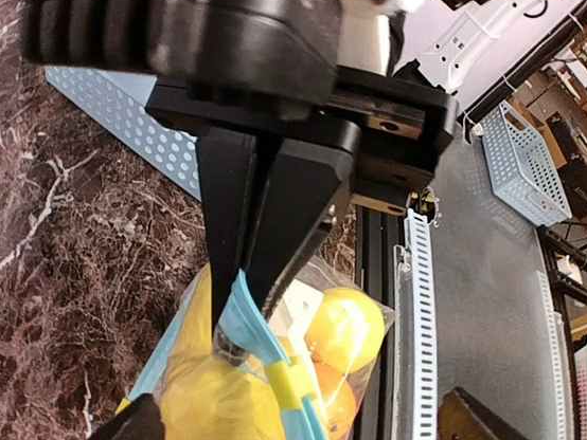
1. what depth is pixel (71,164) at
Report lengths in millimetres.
314 mm.
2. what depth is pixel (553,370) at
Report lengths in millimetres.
504 mm.
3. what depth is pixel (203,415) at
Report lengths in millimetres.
121 mm.
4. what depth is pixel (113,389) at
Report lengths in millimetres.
243 mm.
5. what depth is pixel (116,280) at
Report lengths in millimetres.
287 mm.
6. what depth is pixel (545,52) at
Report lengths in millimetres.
545 mm.
